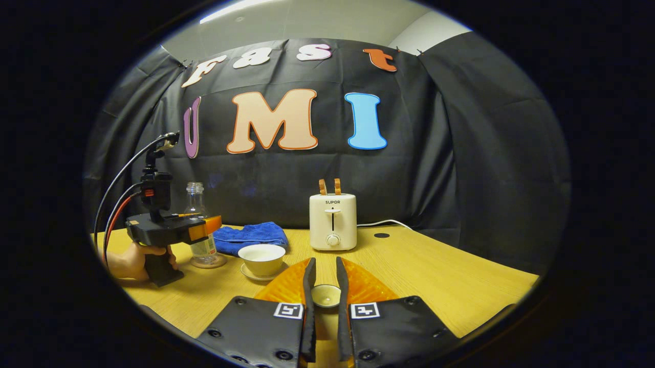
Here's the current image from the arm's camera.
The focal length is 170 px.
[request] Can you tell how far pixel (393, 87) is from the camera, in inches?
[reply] About 24.9 inches from the camera.
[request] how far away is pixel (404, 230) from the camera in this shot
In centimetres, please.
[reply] Its depth is about 56.4 centimetres.
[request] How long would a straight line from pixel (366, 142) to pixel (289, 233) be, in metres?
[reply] Just about 0.509 metres.
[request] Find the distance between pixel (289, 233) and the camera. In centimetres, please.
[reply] 59.7 centimetres.
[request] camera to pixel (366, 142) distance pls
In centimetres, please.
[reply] Somewhere near 62.3 centimetres.
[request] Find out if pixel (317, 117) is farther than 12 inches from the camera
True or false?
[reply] true
